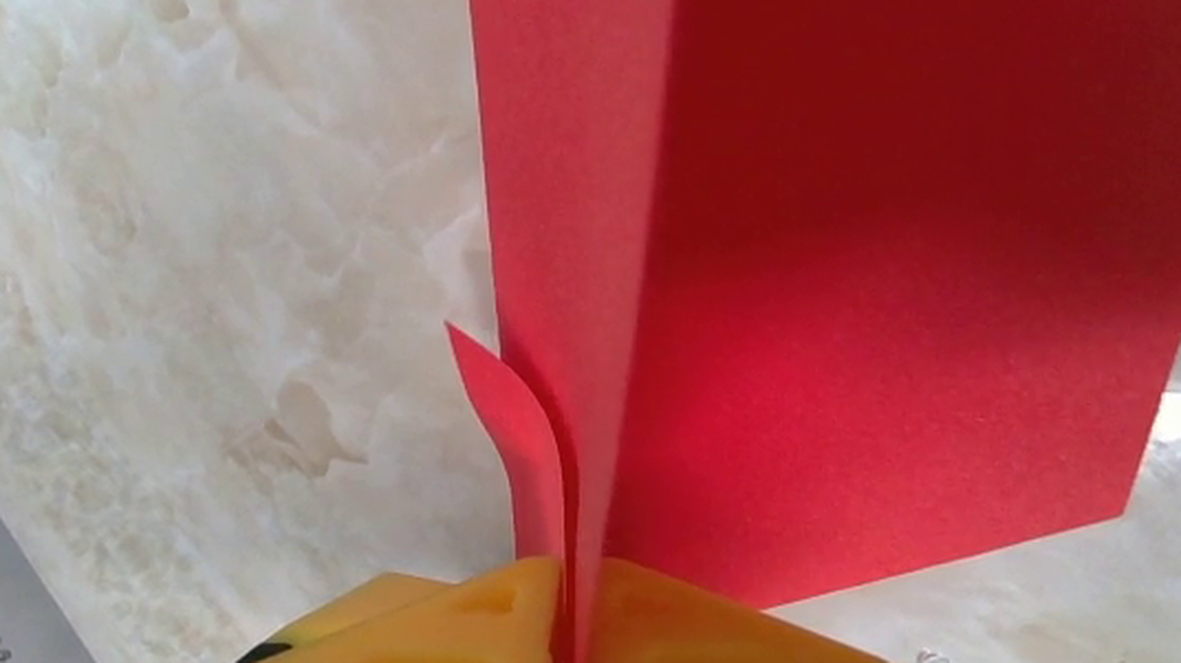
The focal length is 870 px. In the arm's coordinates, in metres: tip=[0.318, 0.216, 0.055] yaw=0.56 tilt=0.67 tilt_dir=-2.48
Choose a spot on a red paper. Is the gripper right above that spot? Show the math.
Red paper: pixel (871, 34)
Spot straight below the gripper: (741, 420)
Error right in the image ≈ 0.008 m
Error up in the image ≈ 0.054 m
Image right, in the arm's axes = (cos(yaw), sin(yaw)) = (cos(0.56), sin(0.56)) = (0.847, 0.531)
Image up, in the arm's axes = (-sin(yaw), cos(yaw)) = (-0.531, 0.847)
Move = error right × image right + error up × image up = 0.008 × (0.847, 0.531) + 0.054 × (-0.531, 0.847) = (-0.022, 0.050) m
Goal = tip + move = (0.318, 0.216) + (-0.022, 0.050) = (0.296, 0.266) m
Length of the move = √((-0.022)² + 0.050²) = 0.055 m
Lined up (within 0.02 m)? 0.055 ≥ 0.02, so no
